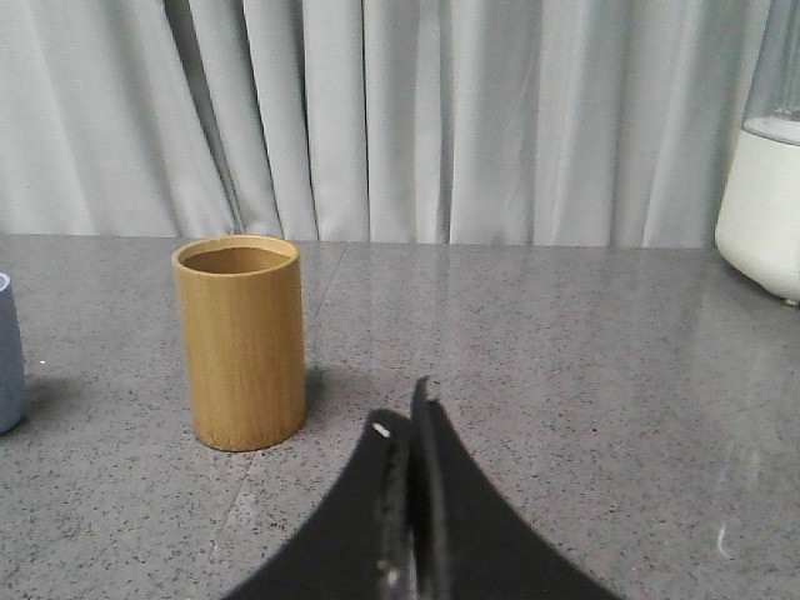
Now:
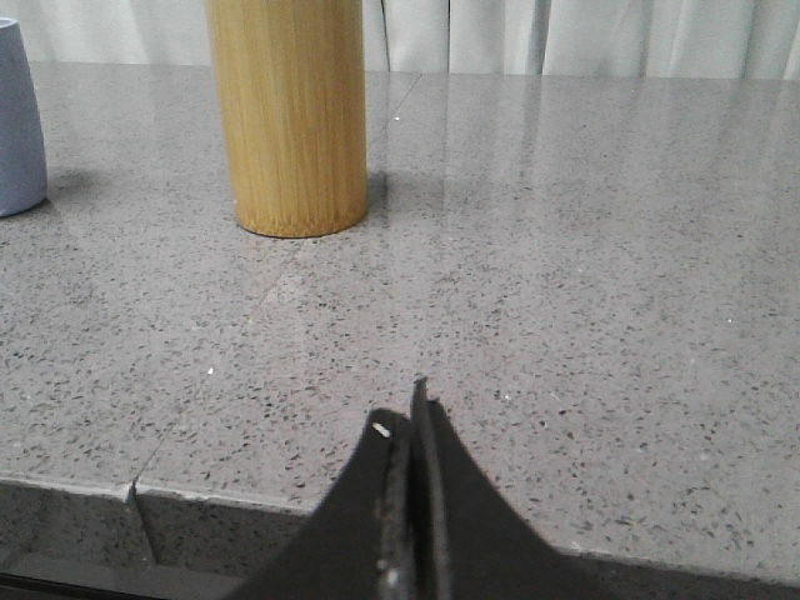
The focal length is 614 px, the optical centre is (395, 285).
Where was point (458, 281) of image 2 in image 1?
hidden
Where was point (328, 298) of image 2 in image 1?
[277, 517]
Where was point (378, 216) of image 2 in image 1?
[315, 421]
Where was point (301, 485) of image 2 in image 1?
out of view
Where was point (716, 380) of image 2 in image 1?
hidden
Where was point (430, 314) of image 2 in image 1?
hidden
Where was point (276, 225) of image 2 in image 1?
[231, 441]
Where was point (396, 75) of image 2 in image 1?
[325, 246]
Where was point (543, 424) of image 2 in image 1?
out of view
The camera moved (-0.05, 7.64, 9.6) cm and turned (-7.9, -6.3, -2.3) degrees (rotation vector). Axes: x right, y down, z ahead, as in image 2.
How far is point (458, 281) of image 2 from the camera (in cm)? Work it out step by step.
In image 1: hidden, so can't triangulate
Estimated depth ≈ 30.3 cm
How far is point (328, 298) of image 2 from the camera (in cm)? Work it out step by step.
In image 1: (277, 517)
Lens distortion: small
With the camera's turn undone = (277, 517) rotated by (7.9, 6.3, 2.3) degrees = (342, 418)
Parallax in y = 418 − 298 = 120 px
Pixels from centre = 418 − 285 = 133 px
Depth = (focal length × move down − pixels from centre × move ahead) ÷ parallax = (614 × 7.64 − 133 × 9.6) ÷ 120 = (4690.96 − 1276.8) ÷ 120 = 3414.16 ÷ 120 = 28.5 cm
